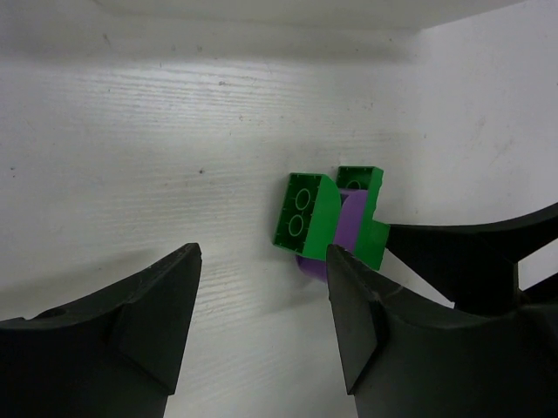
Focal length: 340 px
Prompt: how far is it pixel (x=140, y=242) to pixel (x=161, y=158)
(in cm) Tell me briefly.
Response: About 4.3 centimetres.

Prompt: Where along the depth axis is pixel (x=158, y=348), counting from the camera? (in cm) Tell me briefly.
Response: Estimated at 9.6 centimetres.

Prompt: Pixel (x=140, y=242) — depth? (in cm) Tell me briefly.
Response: Close to 17.0 centimetres.

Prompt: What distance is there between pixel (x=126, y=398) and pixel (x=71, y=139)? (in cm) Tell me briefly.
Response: Estimated: 11.8 centimetres.

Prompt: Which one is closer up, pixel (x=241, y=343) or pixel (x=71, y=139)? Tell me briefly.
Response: Pixel (x=71, y=139) is closer to the camera.

